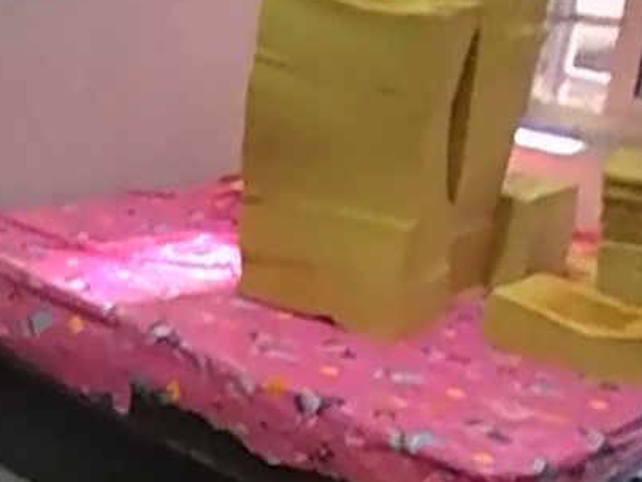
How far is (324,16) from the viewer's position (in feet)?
5.16

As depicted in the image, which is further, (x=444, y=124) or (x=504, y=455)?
(x=444, y=124)

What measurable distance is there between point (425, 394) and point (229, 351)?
0.24 metres

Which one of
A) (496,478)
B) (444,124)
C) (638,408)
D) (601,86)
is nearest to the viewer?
(496,478)

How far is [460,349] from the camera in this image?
1642mm

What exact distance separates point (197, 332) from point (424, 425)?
0.35 m

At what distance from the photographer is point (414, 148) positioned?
62.59 inches

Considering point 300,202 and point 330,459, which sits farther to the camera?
point 300,202

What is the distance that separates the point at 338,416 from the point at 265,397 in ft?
0.34

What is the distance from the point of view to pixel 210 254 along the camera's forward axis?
1.93 meters

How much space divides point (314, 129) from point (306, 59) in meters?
0.09

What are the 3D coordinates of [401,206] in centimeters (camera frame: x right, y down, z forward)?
(10.2, -4.3, 159.9)

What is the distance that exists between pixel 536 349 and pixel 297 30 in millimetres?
511

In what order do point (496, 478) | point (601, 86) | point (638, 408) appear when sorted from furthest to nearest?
1. point (601, 86)
2. point (638, 408)
3. point (496, 478)

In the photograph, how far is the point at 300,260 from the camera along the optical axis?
5.252ft

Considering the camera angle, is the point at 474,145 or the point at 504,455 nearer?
the point at 504,455

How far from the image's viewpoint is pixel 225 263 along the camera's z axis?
6.269 feet

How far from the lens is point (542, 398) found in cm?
148.5

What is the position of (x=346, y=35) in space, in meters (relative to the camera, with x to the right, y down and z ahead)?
(0.031, -0.252, 1.566)

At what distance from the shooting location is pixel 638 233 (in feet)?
6.18

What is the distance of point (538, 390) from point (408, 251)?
0.27m

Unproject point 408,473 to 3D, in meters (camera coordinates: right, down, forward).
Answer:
(0.092, 0.244, 1.309)

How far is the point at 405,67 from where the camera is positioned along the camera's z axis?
1554 mm
